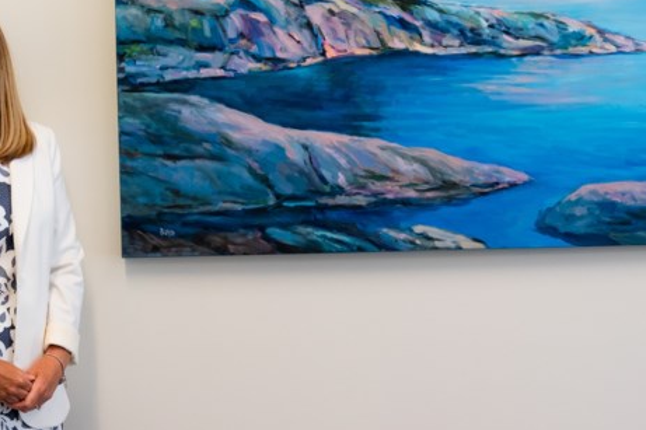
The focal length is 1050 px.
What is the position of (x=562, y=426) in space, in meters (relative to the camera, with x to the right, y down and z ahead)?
(0.50, 0.44, 2.17)

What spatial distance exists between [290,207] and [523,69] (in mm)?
545

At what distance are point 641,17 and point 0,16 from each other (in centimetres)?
128

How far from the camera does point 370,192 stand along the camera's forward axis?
2.11 m

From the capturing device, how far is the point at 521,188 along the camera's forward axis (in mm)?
2094

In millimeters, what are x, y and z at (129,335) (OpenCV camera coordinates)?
(-387, 243, 2202)

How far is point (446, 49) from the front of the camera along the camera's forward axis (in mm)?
2086

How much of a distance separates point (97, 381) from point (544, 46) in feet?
3.72

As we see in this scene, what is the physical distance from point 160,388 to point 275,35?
75 centimetres

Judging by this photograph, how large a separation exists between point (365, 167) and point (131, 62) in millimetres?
502

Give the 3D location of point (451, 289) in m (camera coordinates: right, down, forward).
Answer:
(0.27, 0.15, 2.16)

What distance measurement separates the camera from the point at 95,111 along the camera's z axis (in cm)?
217

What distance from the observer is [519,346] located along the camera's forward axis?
2.16m

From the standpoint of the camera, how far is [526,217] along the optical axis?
6.89 feet

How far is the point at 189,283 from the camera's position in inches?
86.1

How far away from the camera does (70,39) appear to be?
2156mm

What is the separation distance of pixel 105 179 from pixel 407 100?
0.63m

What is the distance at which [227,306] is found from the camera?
2.19 metres
